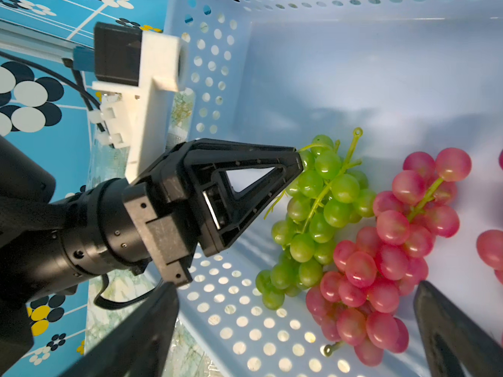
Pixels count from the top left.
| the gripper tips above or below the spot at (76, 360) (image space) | above |
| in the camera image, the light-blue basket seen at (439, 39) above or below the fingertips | above |
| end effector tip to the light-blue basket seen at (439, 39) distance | 168 mm |
